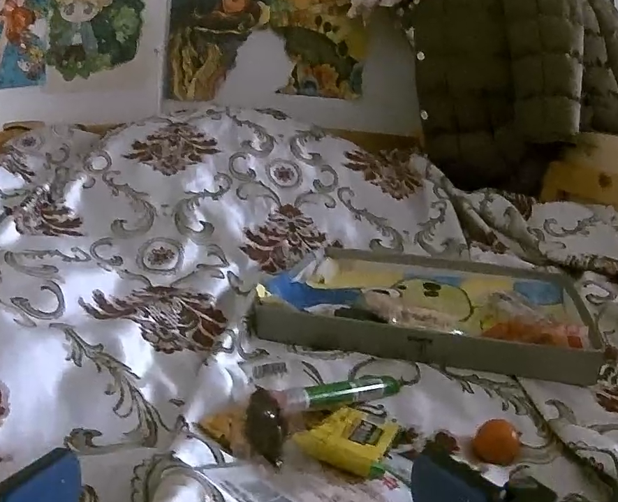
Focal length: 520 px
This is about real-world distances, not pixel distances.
spatial distance point (222, 243) to point (346, 102) - 31.5 inches
farther from viewpoint point (214, 403) vs point (533, 116) - point (533, 116)
range point (533, 116) to point (71, 63) - 42.4 inches
straight-line distance point (34, 40) to point (214, 403) - 47.4 inches
point (34, 40) camera distance - 44.4 inches
point (222, 243) distance to camera - 28.7 inches
farther target (point (593, 195), point (71, 63)) - point (71, 63)
